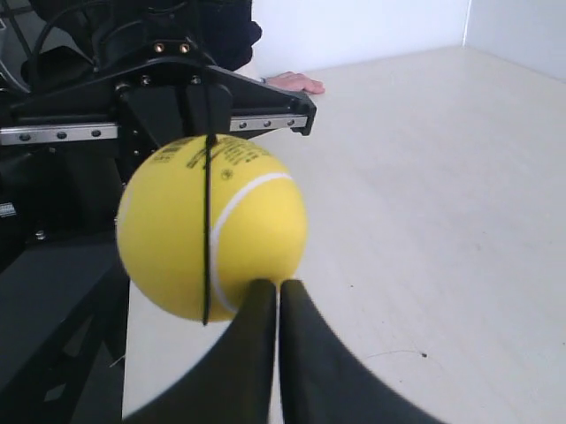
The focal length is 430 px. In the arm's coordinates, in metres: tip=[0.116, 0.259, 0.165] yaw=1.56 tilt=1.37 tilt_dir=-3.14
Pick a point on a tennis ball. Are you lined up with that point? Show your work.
Tennis ball: pixel (212, 238)
Spot straight below the gripper: (279, 308)
Gap right in the image: about -0.016 m
Gap up in the image: about 0.005 m
Image right, in the arm's axes = (cos(yaw), sin(yaw)) = (cos(1.56), sin(1.56)) = (0.011, 1.000)
Image up, in the arm's axes = (-sin(yaw), cos(yaw)) = (-1.000, 0.011)
Move = gap right * image right + gap up * image up = -0.016 * (0.011, 1.000) + 0.005 * (-1.000, 0.011) = (-0.005, -0.016) m
Target = tip + move = (0.116, 0.259) + (-0.005, -0.016) = (0.111, 0.243) m
Distance to move = sqrt((-0.005)^2 + (-0.016)^2) = 0.017 m
Lined up (within 0.02 m)? 0.017 < 0.02, so yes
